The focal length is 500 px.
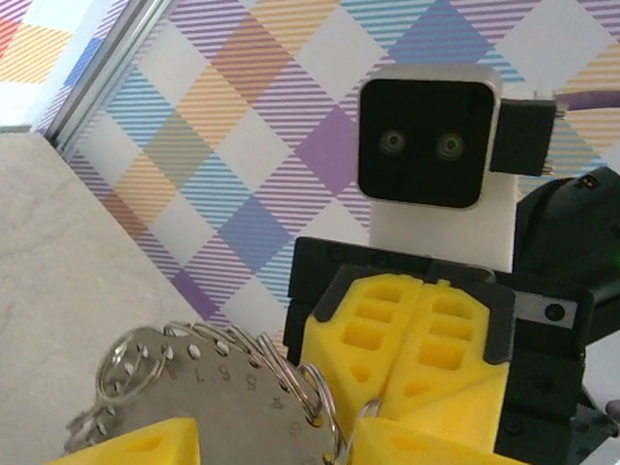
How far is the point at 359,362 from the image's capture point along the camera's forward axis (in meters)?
0.12

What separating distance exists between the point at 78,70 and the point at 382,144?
0.70 meters

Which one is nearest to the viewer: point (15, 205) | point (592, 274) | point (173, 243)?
point (592, 274)

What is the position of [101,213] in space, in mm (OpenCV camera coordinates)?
(-305, -27, 715)

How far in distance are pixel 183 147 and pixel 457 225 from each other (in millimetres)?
634

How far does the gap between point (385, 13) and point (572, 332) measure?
560 millimetres

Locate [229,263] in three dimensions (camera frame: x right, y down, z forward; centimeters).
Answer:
(-12.6, 4.9, 77.4)

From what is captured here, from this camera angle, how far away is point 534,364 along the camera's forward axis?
167mm

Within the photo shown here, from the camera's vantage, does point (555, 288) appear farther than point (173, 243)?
No

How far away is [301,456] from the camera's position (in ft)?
0.37

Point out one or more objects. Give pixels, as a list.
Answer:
- silver metal keyring (255, 420)

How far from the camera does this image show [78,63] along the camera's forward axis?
71.2cm

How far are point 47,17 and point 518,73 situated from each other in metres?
0.57

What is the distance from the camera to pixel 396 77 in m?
0.16

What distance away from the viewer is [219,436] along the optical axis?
4.59 inches

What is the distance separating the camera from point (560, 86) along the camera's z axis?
1.980 feet

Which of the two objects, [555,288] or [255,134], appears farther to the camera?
[255,134]

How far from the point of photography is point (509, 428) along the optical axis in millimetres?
165
